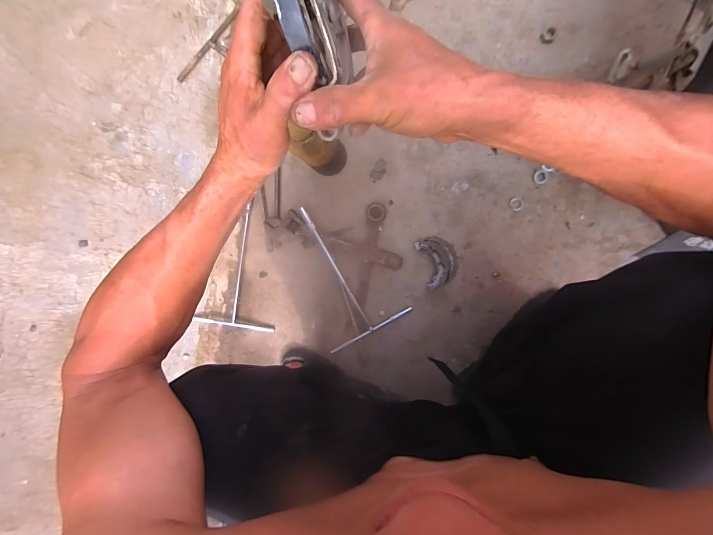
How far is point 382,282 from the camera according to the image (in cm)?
68.0

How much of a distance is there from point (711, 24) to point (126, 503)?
75.8cm

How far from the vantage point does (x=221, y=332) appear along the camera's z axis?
0.740 m

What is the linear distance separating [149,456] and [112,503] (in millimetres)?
31

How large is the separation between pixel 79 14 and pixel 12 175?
13.54 inches

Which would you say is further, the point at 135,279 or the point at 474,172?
the point at 474,172

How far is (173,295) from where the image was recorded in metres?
0.305

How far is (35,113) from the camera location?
0.627 metres

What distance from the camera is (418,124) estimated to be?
21.9 centimetres

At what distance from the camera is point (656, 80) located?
1.534ft

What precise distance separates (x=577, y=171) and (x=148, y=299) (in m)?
0.367

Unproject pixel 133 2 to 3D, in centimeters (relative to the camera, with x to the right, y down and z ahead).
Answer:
(-43.1, -51.1, 62.9)

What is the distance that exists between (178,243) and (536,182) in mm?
619

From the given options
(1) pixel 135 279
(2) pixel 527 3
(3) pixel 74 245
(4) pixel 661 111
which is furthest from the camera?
(3) pixel 74 245

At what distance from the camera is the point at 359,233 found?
68.0cm

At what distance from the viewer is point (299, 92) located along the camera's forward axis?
21.7 cm

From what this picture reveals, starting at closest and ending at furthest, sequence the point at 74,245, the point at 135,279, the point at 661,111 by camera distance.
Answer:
the point at 661,111, the point at 135,279, the point at 74,245

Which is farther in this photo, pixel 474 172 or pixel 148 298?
pixel 474 172

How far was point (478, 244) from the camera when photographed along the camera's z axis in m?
0.646

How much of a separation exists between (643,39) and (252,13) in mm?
718

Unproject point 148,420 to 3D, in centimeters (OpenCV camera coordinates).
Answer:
(-16.4, 12.1, 25.7)

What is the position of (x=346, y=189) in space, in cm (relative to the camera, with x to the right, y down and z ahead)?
(-2.0, -16.2, 68.0)

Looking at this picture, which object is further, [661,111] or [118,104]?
[118,104]
